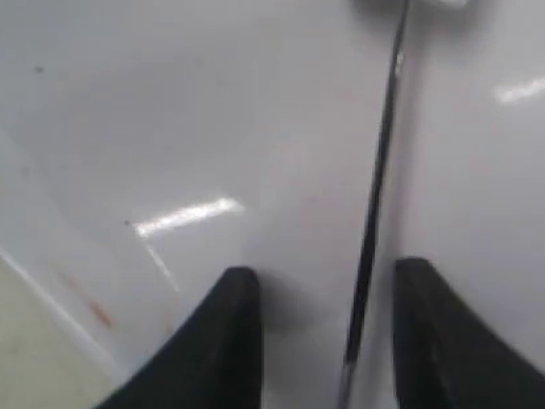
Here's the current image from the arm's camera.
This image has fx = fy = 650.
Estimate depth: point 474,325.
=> 9.2 centimeters
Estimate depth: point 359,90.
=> 11.3 centimeters
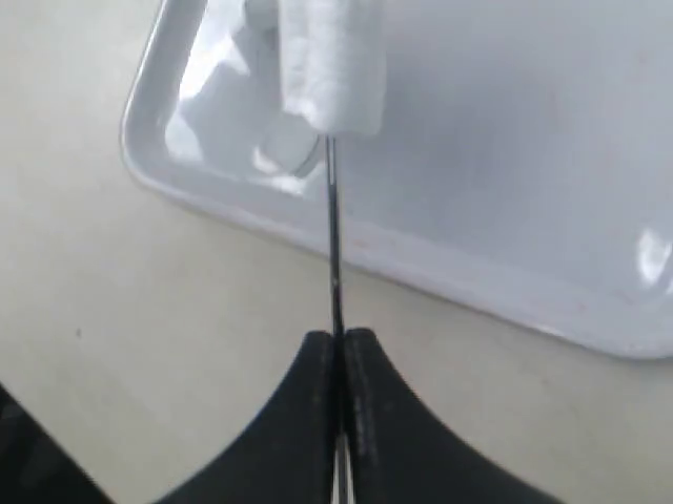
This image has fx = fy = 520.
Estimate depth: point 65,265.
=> 27.5 centimeters
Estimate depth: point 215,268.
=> 24.3 centimeters
